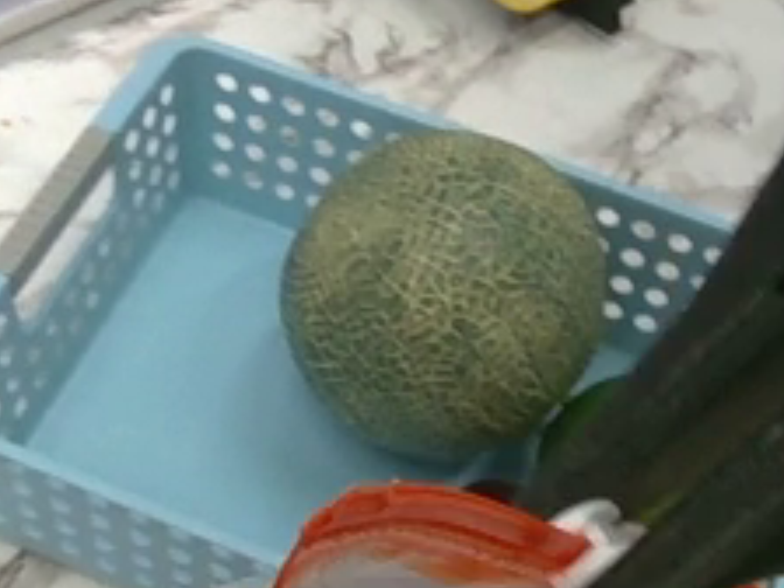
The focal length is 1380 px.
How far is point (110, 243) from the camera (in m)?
0.548
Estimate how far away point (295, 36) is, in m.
0.685
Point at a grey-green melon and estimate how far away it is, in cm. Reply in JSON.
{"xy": [446, 264], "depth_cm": 45.5}
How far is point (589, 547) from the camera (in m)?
0.182
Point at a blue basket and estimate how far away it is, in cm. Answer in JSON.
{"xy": [117, 411], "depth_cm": 54.5}
